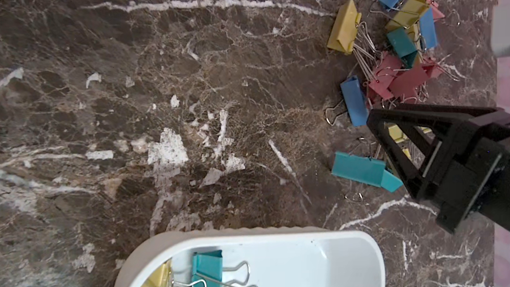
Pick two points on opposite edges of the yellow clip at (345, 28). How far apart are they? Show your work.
True size: about 5.6 cm
Opposite edges: (339, 50), (354, 3)
Apparent size = sqrt((354 - 339)^2 + (50 - 3)^2) = 49 px
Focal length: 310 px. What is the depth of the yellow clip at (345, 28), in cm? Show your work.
Depth = focal length * true size / apparent size = 310 * 5.6 / 49 = 35.4 cm
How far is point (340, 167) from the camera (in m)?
0.337
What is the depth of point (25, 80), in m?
0.203
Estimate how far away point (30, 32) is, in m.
0.205
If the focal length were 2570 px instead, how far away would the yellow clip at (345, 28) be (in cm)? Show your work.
Depth = focal length * true size / apparent size = 2570 * 5.6 / 49 = 293.7 cm
